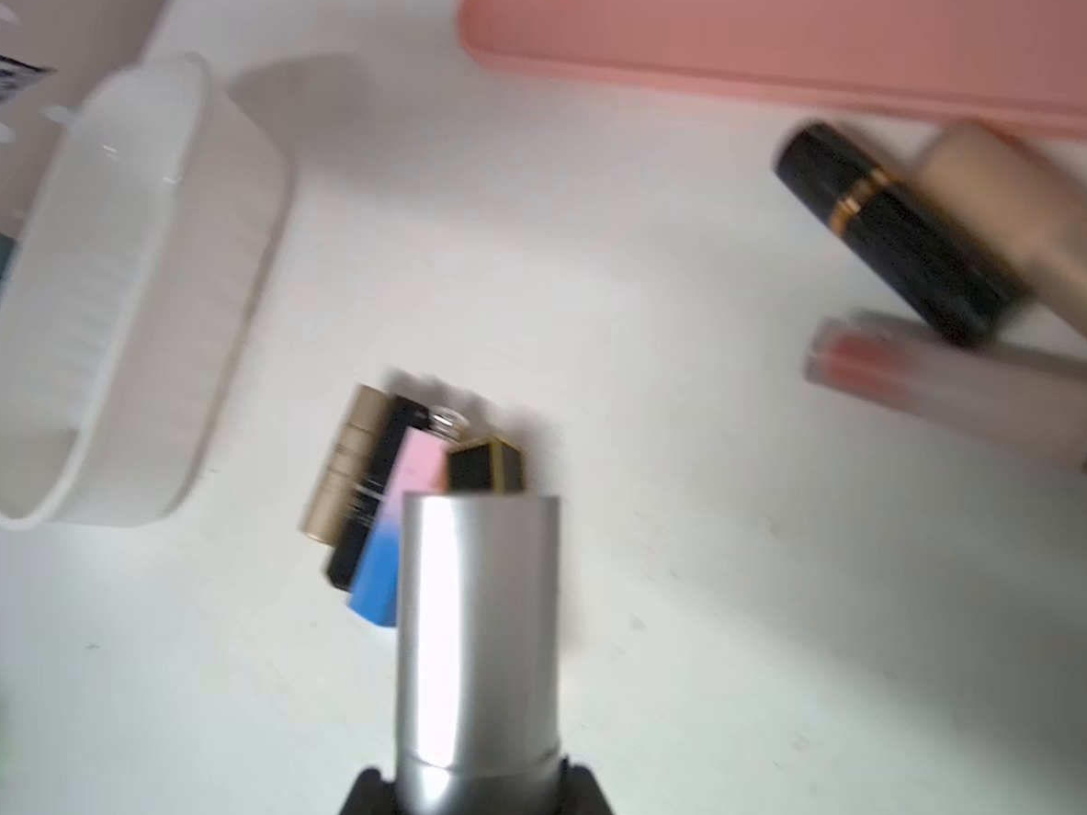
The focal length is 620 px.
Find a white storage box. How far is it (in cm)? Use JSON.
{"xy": [148, 158], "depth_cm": 41.0}
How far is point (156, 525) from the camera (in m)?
0.348
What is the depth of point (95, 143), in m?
0.393
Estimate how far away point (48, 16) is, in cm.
52.9
